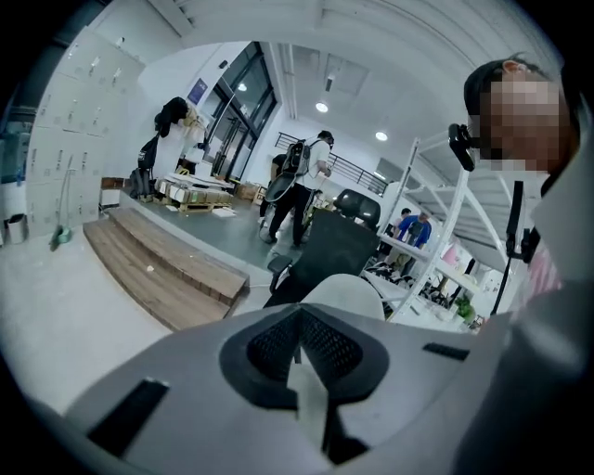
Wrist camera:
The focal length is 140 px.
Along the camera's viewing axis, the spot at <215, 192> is 2.0 m out.
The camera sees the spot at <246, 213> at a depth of 2.9 m.
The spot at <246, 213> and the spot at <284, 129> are 5.4 m apart.
